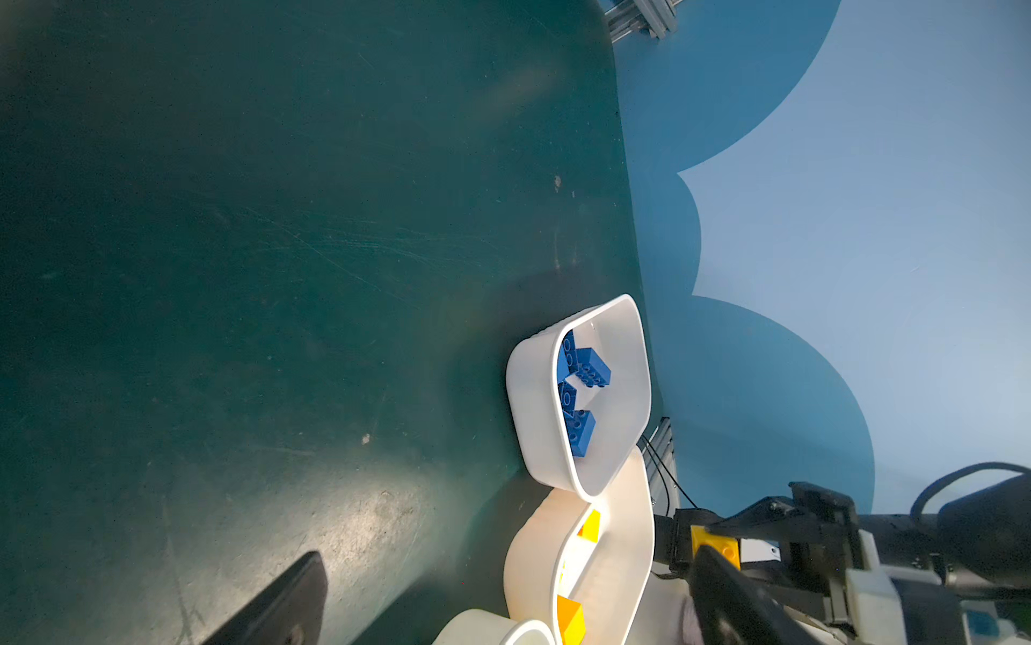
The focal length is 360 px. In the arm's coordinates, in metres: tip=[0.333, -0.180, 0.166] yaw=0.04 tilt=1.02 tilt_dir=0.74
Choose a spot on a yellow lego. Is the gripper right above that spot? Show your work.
Yellow lego: pixel (571, 610)
Going straight down, the gripper lands at: (272, 480)
Offset right in the image ≈ 0.281 m
Offset up in the image ≈ -0.168 m
Image right, in the arm's axes = (cos(yaw), sin(yaw)) = (cos(0.04), sin(0.04)) = (0.999, 0.040)
Image up, in the arm's axes = (-sin(yaw), cos(yaw)) = (-0.040, 0.999)
Move = offset right × image right + offset up × image up = 0.281 × (0.999, 0.040) + (-0.168) × (-0.040, 0.999) = (0.287, -0.157) m
Target = tip + move = (0.333, -0.180) + (0.287, -0.157) = (0.620, -0.337) m
Distance to move = √(0.287² + (-0.157)²) = 0.327 m
Lined up (within 0.02 m)? 0.327 ≥ 0.02, so no
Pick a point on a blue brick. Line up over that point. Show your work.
Blue brick: pixel (581, 420)
Going straight down, the gripper lands at: (272, 480)
Offset right in the image ≈ 0.293 m
Offset up in the image ≈ 0.014 m
Image right, in the arm's axes = (cos(yaw), sin(yaw)) = (cos(0.04), sin(0.04)) = (0.999, 0.040)
Image up, in the arm's axes = (-sin(yaw), cos(yaw)) = (-0.040, 0.999)
Move = offset right × image right + offset up × image up = 0.293 × (0.999, 0.040) + 0.014 × (-0.040, 0.999) = (0.292, 0.026) m
Target = tip + move = (0.333, -0.180) + (0.292, 0.026) = (0.625, -0.154) m
Distance to move = √(0.292² + 0.026²) = 0.293 m
Lined up to begin with (within 0.02 m)? 0.293 ≥ 0.02, so no
